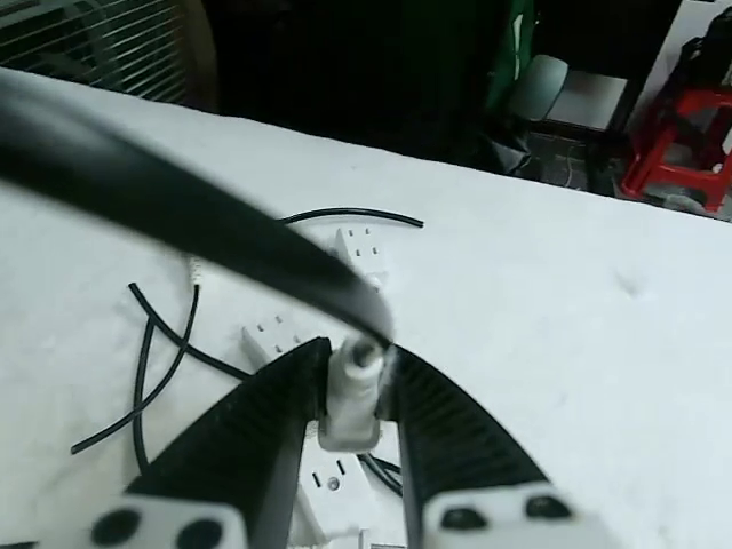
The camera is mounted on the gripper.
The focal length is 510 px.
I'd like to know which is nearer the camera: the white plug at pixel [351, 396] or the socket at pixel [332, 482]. The white plug
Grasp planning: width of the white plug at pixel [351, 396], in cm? 1.2 cm
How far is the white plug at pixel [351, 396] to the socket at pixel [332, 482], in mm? 130 mm
